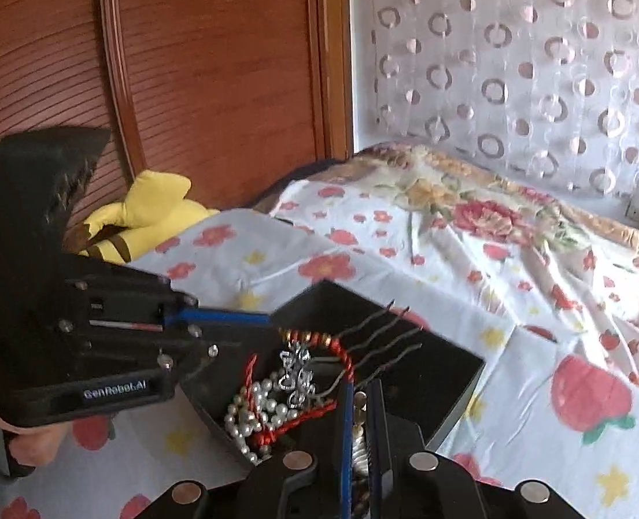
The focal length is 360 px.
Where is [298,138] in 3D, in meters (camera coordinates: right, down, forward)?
(-0.080, -0.431, 1.224)

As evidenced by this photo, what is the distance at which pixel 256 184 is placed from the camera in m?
1.145

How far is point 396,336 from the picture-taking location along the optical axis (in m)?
0.213

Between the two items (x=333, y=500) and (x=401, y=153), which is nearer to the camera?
(x=333, y=500)

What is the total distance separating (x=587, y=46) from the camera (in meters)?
1.104

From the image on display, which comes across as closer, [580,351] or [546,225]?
[580,351]

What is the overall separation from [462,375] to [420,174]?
104.2cm

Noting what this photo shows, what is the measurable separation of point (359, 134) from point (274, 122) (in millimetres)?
1295

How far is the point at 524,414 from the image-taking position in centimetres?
20.0

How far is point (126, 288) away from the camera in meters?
0.176

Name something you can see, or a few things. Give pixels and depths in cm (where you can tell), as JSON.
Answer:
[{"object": "wooden wardrobe", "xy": [159, 58], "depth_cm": 72.6}, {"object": "yellow plush toy", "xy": [141, 214], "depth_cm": 65.5}, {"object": "black jewelry box", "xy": [419, 364], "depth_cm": 20.2}, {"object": "pearl strand", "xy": [251, 416]}]

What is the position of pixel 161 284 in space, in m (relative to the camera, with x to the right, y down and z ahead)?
(-0.092, 0.012, 0.192)

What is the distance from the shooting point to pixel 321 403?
21.3cm

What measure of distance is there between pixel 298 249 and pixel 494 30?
1785 millimetres

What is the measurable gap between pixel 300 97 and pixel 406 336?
1135 mm

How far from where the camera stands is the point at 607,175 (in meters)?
1.345

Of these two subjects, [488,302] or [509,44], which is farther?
[509,44]

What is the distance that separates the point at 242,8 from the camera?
2.749ft
